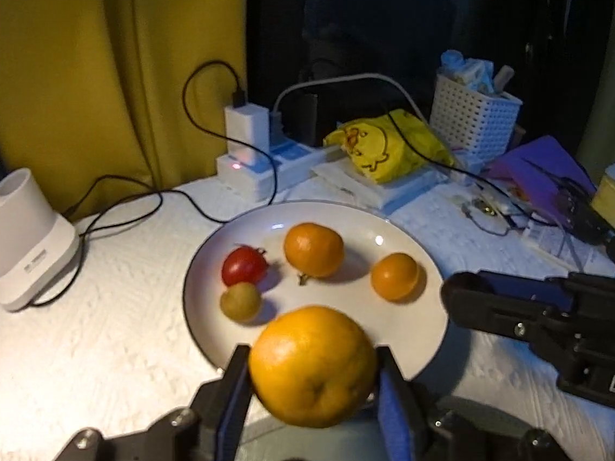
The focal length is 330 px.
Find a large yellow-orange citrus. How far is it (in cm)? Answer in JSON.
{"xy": [313, 359], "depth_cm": 9.5}
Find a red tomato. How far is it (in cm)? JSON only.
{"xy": [245, 263], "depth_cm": 22.0}
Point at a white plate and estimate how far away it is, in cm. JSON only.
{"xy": [413, 327], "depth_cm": 21.5}
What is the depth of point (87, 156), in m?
0.26
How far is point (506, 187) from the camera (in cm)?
34.2
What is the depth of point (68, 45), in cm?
16.2
